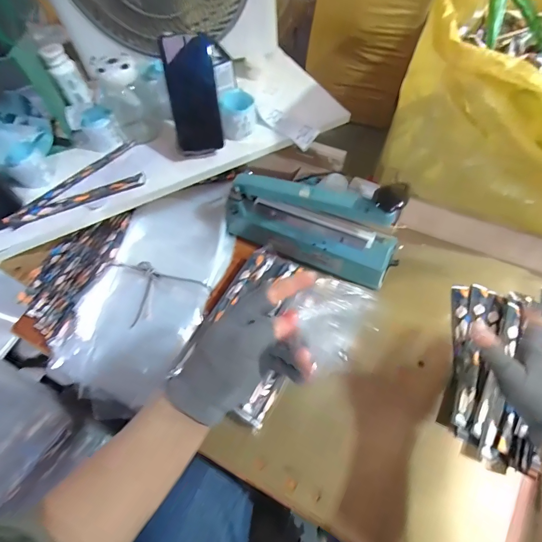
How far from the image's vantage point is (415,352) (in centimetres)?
49.5

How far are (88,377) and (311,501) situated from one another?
372 mm

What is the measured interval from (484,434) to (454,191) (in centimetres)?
35.3

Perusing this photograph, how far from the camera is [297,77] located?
2.280ft

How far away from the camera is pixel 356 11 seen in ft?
3.826

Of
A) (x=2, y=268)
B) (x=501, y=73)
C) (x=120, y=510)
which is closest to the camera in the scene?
(x=120, y=510)

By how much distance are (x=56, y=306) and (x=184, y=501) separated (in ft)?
1.207

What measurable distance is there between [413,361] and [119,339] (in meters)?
0.460

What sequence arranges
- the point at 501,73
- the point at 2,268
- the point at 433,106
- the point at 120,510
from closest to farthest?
1. the point at 120,510
2. the point at 501,73
3. the point at 433,106
4. the point at 2,268

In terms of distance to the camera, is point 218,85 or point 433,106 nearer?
point 433,106

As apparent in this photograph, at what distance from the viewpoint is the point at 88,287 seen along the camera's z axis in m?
0.561

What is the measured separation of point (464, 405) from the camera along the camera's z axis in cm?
45.4

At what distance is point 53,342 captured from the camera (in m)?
0.527

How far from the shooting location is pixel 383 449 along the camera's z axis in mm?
438

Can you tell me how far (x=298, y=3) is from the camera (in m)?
1.534

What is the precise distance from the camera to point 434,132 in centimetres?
46.3

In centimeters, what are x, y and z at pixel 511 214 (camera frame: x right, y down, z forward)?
(36.7, -8.6, 49.9)

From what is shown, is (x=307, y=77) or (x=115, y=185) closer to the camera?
(x=115, y=185)

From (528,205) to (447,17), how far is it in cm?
28.8

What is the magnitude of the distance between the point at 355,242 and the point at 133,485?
42.2 centimetres

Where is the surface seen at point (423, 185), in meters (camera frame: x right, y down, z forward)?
(0.253, -0.141, 0.544)

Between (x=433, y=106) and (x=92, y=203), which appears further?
(x=92, y=203)

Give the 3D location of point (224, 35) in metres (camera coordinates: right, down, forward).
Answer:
(-0.089, -0.455, 0.632)
